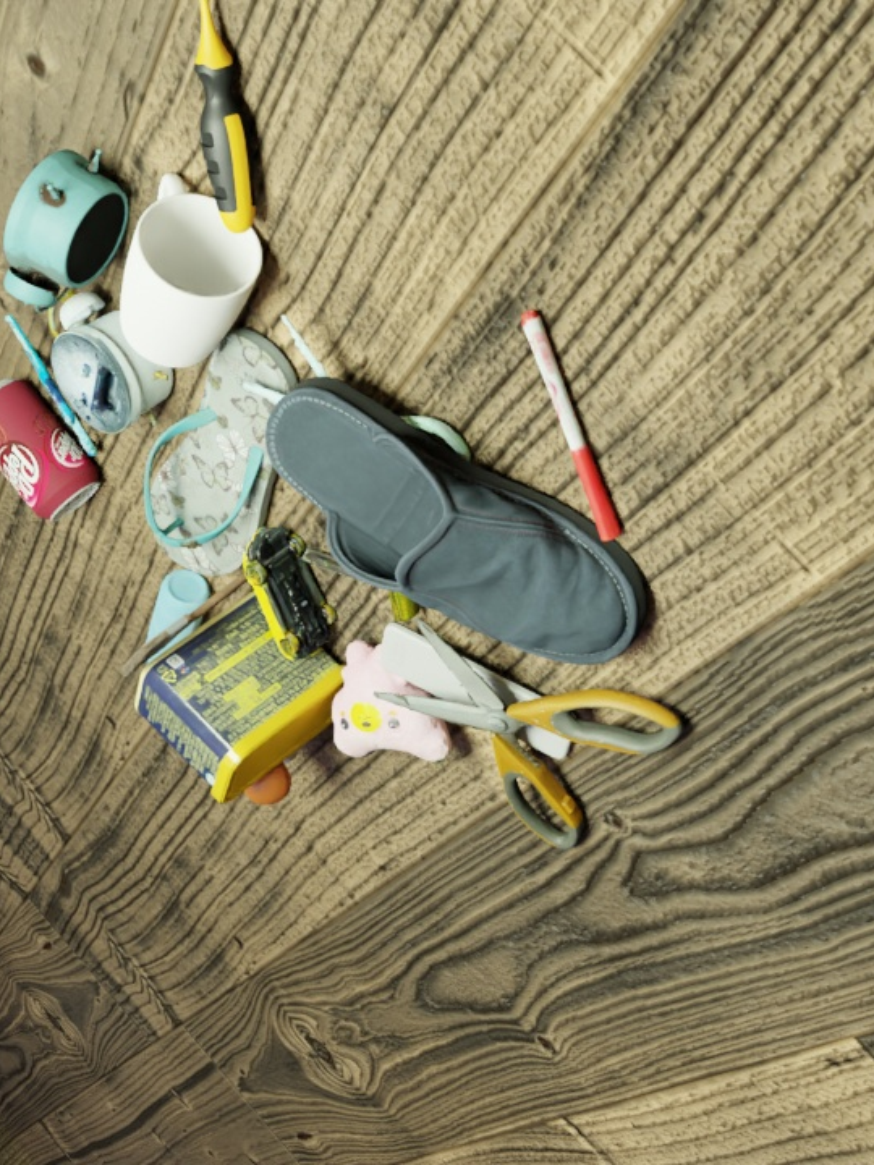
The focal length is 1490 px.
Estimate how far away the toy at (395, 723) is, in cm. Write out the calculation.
Edges: (361, 640), (361, 757)
True size across the view ≈ 8.5 cm
Size in the image = 757 - 640 = 117 px
Depth = focal length * true size / size in the image = 1490 * 8.5 / 117 = 108.2 cm
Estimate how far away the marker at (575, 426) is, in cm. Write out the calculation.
Edges: (527, 310), (614, 540)
True size across the view ≈ 13.9 cm
Size in the image = sqrt((614 - 527)^2 + (540 - 310)^2) = 246 px
Depth = focal length * true size / size in the image = 1490 * 13.9 / 246 = 84.2 cm
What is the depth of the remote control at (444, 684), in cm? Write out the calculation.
Edges: (379, 642), (571, 742)
True size across the view ≈ 14.8 cm
Size in the image = sqrt((571 - 379)^2 + (742 - 642)^2) = 216 px
Depth = focal length * true size / size in the image = 1490 * 14.8 / 216 = 102.1 cm
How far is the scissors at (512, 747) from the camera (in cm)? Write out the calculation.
Edges: (387, 641), (581, 809)
True size across the view ≈ 17.1 cm
Size in the image = sqrt((581 - 387)^2 + (809 - 641)^2) = 257 px
Depth = focal length * true size / size in the image = 1490 * 17.1 / 257 = 99.1 cm
